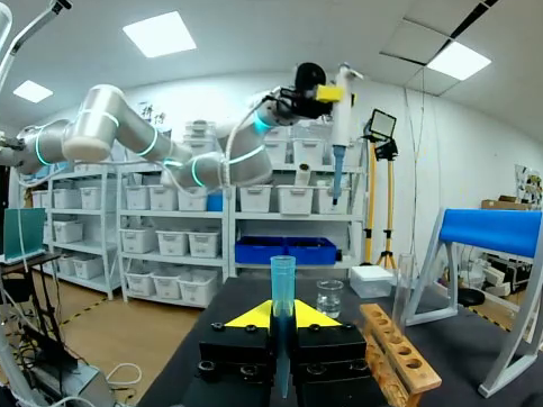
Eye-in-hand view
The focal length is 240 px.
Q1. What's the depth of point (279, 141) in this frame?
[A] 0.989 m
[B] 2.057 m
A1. B

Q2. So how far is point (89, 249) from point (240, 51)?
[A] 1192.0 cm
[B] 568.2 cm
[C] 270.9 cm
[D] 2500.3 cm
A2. C

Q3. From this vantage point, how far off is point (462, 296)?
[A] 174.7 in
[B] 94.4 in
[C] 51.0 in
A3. C

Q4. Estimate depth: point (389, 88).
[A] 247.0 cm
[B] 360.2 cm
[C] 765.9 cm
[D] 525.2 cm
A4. A

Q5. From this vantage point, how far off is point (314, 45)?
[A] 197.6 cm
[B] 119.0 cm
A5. A

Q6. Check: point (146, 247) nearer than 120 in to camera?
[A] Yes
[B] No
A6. A

